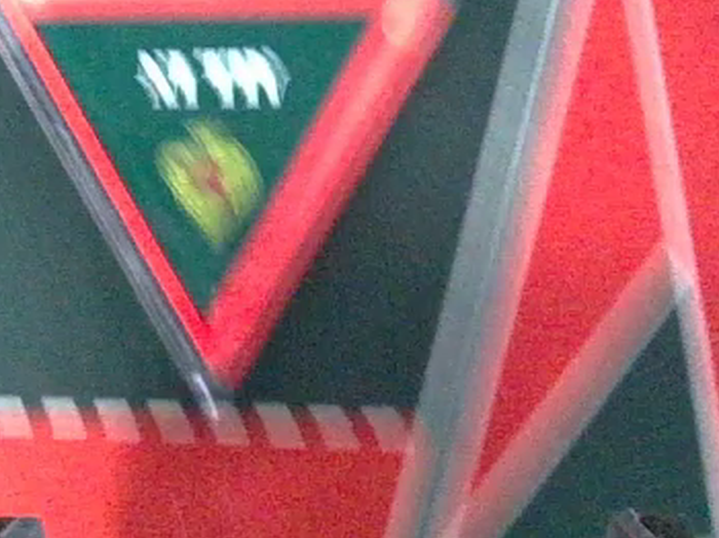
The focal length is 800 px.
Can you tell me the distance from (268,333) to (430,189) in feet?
0.101

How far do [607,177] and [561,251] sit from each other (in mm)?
13

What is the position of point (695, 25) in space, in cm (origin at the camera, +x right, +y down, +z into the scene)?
(4.9, -3.5, 11.9)

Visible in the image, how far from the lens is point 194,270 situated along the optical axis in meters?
0.109

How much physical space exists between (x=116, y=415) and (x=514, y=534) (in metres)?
0.058

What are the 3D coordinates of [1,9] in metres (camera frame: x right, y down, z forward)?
(-0.052, -0.038, 0.113)

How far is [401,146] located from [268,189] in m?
0.020

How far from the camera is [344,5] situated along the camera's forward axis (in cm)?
11.2

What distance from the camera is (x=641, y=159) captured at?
0.117 metres

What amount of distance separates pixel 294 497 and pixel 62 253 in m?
0.048

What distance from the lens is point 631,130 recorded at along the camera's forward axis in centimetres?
11.7

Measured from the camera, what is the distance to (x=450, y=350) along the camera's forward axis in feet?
0.373

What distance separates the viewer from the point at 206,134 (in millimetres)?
110

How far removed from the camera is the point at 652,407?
114 mm

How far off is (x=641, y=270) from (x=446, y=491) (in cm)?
4.2

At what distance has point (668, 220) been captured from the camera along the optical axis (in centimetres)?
11.6

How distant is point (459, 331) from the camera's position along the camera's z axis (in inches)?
4.49

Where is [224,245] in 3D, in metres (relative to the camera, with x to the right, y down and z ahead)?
(-0.019, -0.003, 0.109)
